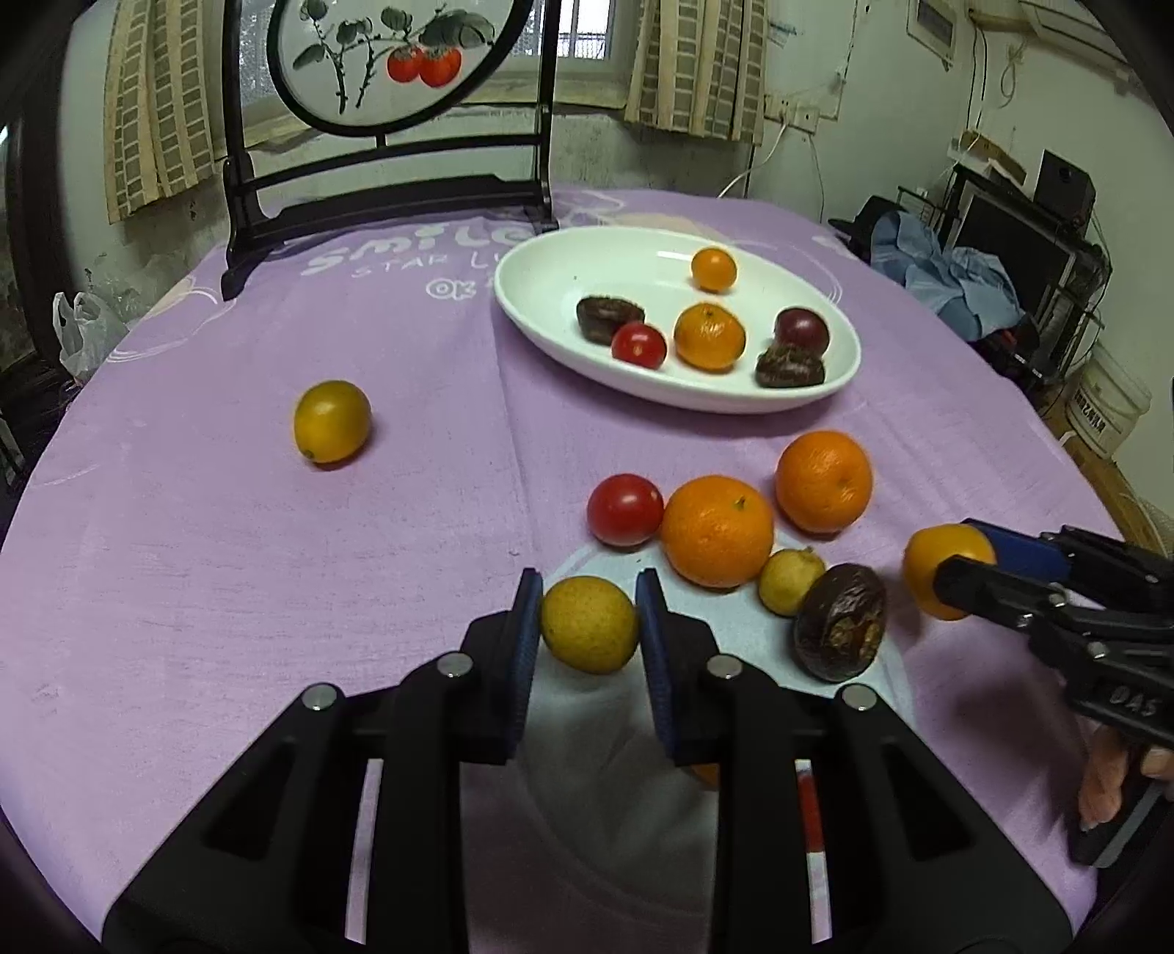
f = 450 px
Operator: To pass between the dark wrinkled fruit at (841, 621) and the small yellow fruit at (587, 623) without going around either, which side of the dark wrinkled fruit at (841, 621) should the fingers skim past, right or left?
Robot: left
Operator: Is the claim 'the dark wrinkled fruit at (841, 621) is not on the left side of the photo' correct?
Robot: yes
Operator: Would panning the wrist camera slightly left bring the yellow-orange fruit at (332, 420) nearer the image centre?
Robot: yes
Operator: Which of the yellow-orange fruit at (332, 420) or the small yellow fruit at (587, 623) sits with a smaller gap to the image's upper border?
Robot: the yellow-orange fruit
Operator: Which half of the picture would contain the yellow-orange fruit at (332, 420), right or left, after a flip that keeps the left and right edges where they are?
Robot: left
